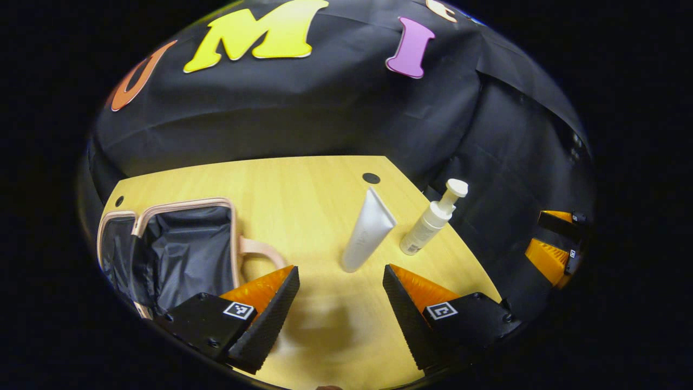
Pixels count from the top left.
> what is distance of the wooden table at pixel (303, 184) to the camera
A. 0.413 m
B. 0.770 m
A. 0.413 m
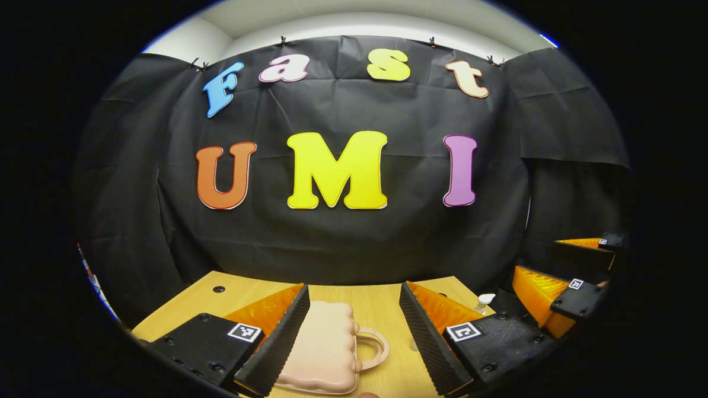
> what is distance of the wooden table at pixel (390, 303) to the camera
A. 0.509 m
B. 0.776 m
A. 0.509 m
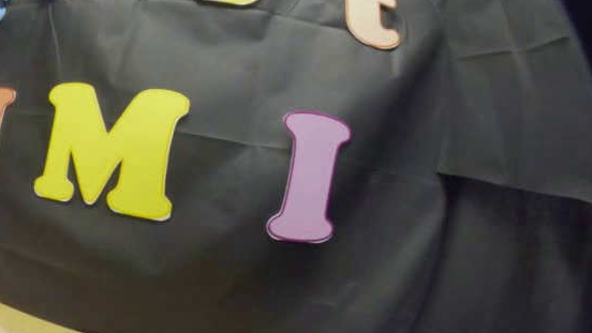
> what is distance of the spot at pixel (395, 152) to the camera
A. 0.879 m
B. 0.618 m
A. 0.879 m
